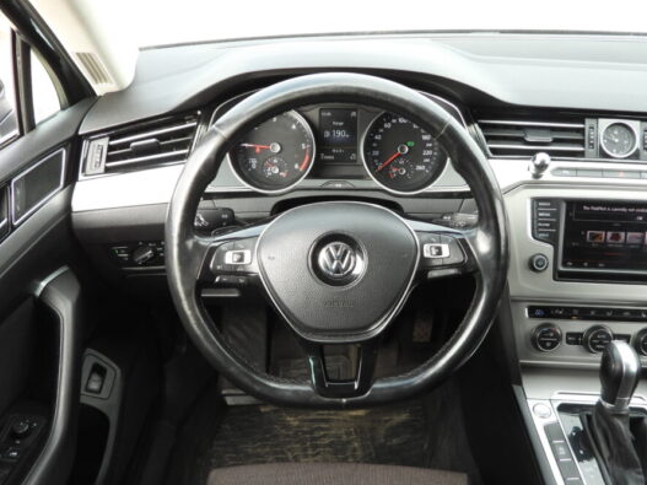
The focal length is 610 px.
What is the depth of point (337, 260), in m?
0.637
